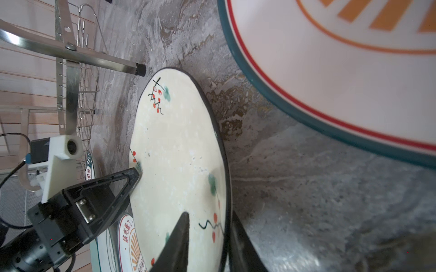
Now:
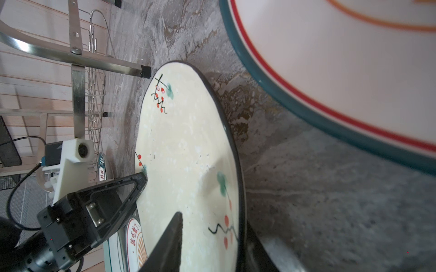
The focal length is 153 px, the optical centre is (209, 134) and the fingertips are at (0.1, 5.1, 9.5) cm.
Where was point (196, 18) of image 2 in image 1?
[194, 22]
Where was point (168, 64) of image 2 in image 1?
[166, 70]
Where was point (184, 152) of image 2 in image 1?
[178, 153]
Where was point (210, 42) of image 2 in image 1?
[207, 45]
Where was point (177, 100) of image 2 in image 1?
[174, 103]
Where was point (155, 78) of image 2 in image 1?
[152, 80]
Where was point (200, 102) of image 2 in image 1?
[195, 108]
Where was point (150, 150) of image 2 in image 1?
[145, 148]
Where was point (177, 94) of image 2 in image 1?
[174, 97]
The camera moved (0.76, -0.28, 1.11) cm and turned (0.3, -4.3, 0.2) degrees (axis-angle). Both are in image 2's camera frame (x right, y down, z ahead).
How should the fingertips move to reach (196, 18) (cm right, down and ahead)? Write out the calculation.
In image 1: (194, 22)
Lens distortion: small
Without the rotation = (194, 22) rotated by (-0.3, 4.3, -0.2) degrees = (205, 24)
Disparity in x = 205 − 196 = 9 px, too small to triangulate
Depth ≈ 13.8 cm
Right of the camera ≈ -1.1 cm
Down from the camera ≈ -9.8 cm
Offset = (right, down, depth) − fingertips = (-1.1, -9.8, 13.8) − (0.1, 5.1, 9.5) = (-1.2, -14.9, 4.3) cm
Between the fingers? no
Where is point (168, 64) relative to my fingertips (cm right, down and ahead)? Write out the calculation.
In image 1: (166, 70)
Lens distortion: small
Without the rotation = (166, 70) rotated by (-0.3, 4.3, -0.2) degrees = (178, 72)
Disparity in x = 178 − 168 = 10 px
Pixels from centre = 178 − 209 = -31 px
Depth = (focal length × move right − pixels from centre × move ahead) / disparity = (153 × 0.76 − (-31) × 1.11) / 10 = (116.28 − (-34.41)) / 10 = 150.69 / 10 = 15.1 cm
Right of the camera ≈ -4.0 cm
Down from the camera ≈ -6.4 cm
Offset = (right, down, depth) − fingertips = (-4.0, -6.4, 15.1) − (0.1, 5.1, 9.5) = (-4.1, -11.5, 5.6) cm
Between the fingers? no
